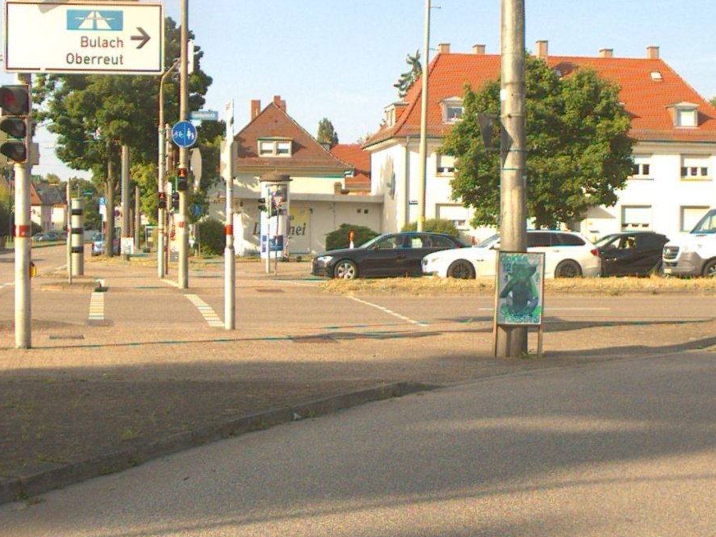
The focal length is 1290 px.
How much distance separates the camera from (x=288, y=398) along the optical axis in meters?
10.9

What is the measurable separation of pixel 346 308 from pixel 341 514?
58.6ft

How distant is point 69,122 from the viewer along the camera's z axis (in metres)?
66.4

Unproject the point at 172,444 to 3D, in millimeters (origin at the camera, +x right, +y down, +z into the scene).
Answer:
(-1270, 1150, 8867)

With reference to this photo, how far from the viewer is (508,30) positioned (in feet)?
52.3

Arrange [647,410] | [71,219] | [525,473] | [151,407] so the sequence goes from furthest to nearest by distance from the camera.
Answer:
1. [71,219]
2. [647,410]
3. [151,407]
4. [525,473]

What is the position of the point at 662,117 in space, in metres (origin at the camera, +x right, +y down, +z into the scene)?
(17.57, -8.36, 74.70)

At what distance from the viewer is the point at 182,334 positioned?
18.6m

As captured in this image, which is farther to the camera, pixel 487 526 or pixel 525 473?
pixel 525 473

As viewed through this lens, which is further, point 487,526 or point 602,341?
point 602,341

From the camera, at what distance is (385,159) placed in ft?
247

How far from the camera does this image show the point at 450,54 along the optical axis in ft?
250

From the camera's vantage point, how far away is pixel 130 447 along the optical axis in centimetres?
846

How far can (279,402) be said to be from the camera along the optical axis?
10613 mm

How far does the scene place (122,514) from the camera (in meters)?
6.94

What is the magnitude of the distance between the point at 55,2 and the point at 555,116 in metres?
46.4

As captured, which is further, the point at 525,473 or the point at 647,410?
the point at 647,410

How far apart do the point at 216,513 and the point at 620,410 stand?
5622mm

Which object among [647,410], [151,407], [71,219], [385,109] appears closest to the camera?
[151,407]

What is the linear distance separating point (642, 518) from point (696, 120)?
232 feet

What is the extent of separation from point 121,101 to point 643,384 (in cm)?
5078

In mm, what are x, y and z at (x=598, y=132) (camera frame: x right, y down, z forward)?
(10600, -5724, 57122)

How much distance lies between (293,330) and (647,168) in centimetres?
5692
